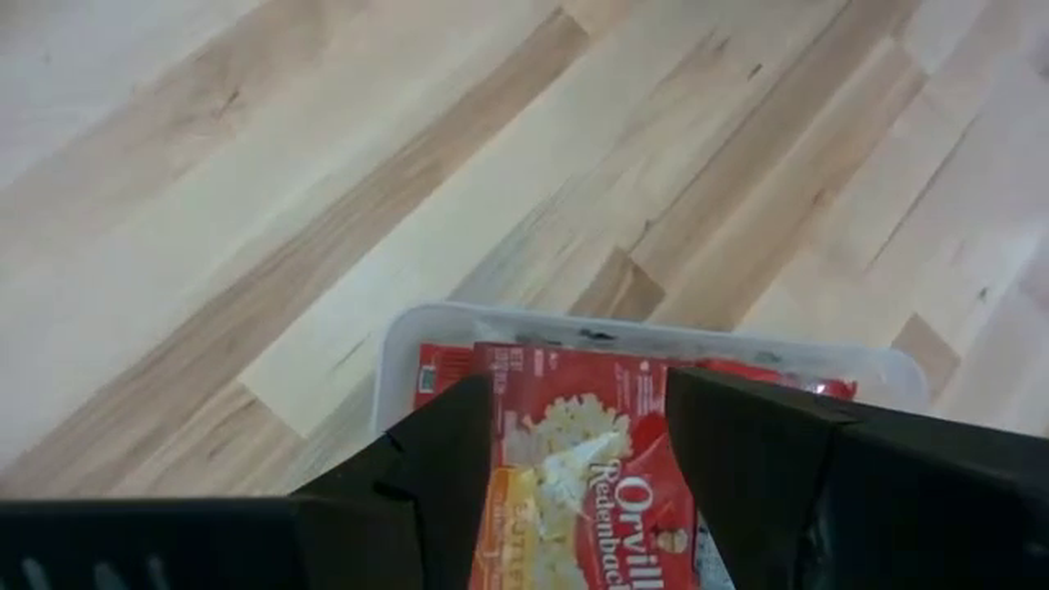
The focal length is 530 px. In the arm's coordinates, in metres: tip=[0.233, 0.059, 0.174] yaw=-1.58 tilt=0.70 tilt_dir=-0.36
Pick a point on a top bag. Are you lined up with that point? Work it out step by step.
Top bag: pixel (576, 451)
Where the gripper would land if lowered vertically: (463, 433)
Offset right in the image ≈ 0.044 m
Offset up in the image ≈ -0.010 m
Image right, in the arm's axes = (cos(yaw), sin(yaw)) = (cos(-1.58), sin(-1.58)) = (-0.009, -1.000)
Image up, in the arm's axes = (-sin(yaw), cos(yaw)) = (1.000, -0.009)
Move = offset right × image right + offset up × image up = 0.044 × (-0.009, -1.000) + (-0.010) × (1.000, -0.009) = (-0.010, -0.044) m
Goal = tip + move = (0.233, 0.059) + (-0.010, -0.044) = (0.223, 0.015) m
Length of the move = √((-0.010)² + (-0.044)²) = 0.045 m
Lined up (within 0.02 m)? 0.045 ≥ 0.02, so no
